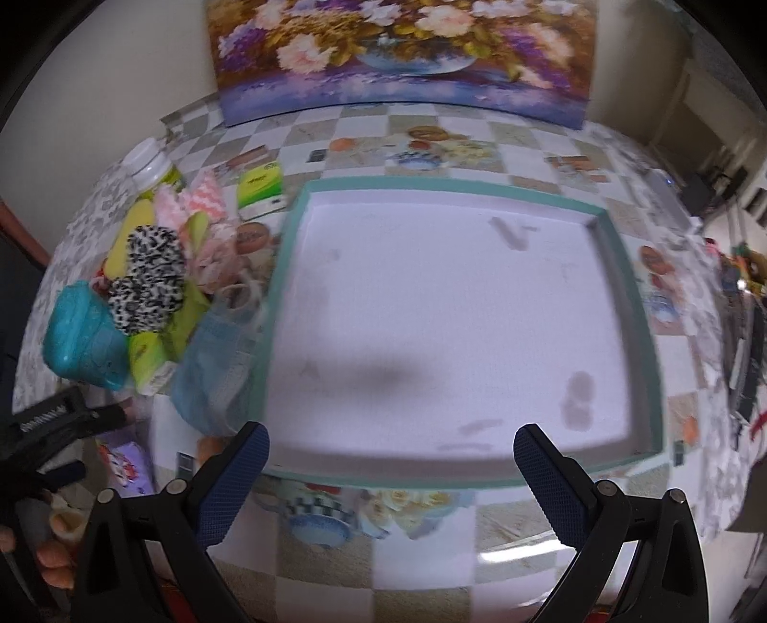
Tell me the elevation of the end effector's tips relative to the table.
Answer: roughly 2.4 inches
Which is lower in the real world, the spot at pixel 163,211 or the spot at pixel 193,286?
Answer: the spot at pixel 193,286
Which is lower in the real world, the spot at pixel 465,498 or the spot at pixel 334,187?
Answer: the spot at pixel 465,498
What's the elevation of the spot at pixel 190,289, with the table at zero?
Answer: roughly 1.1 inches
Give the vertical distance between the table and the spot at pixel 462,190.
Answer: roughly 0.8 inches
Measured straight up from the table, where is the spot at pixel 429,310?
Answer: roughly 0.0 inches
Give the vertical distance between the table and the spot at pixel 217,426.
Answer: roughly 1.6 inches
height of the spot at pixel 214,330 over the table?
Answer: roughly 1.6 inches
